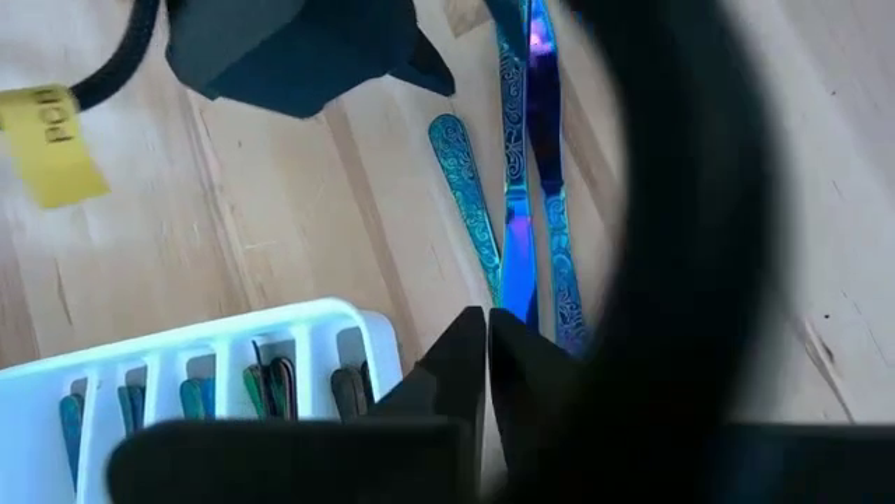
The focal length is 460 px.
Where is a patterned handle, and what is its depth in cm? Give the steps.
Location: (449, 137)
Opposite edges: (441, 115), (498, 288)
Span in pixels = sqrt((498 - 441)^2 + (288 - 115)^2) = 182 px
Physical span ≈ 9.6 cm
Depth = focal length * physical span / span in pixels = 460 * 9.6 / 182 = 24.3 cm
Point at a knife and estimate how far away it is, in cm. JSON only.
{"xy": [541, 98], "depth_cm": 22.4}
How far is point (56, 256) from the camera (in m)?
0.351
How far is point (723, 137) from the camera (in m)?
0.198
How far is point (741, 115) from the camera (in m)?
0.196
